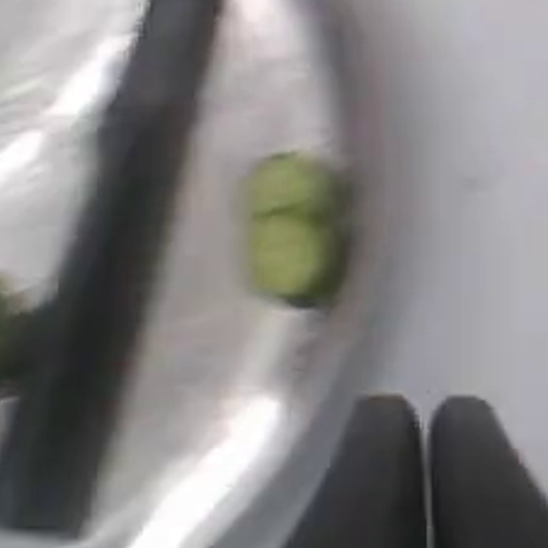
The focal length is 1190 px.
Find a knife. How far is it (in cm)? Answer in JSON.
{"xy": [54, 444], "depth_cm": 33.5}
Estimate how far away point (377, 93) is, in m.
0.364
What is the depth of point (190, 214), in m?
0.352
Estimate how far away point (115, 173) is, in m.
0.357
